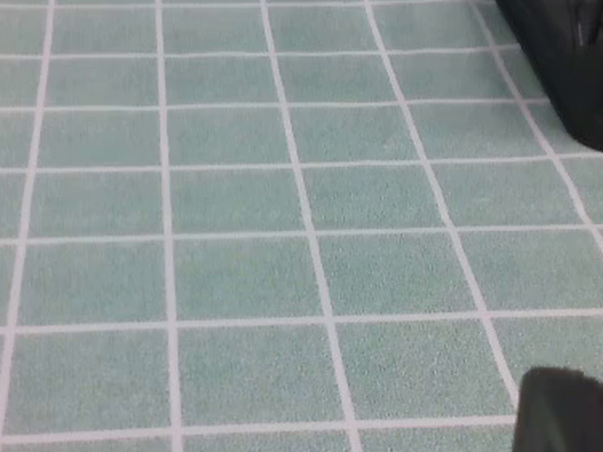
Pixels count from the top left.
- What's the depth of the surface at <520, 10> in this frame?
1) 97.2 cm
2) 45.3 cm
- 2
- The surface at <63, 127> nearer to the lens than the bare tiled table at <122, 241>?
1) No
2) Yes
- 1
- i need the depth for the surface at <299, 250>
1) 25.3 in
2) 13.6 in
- 2
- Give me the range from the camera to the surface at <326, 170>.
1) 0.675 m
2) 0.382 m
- 2
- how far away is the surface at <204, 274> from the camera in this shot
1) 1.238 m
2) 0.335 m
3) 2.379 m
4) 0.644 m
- 2
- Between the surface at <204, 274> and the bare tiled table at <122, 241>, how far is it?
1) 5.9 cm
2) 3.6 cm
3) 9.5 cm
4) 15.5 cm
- 2
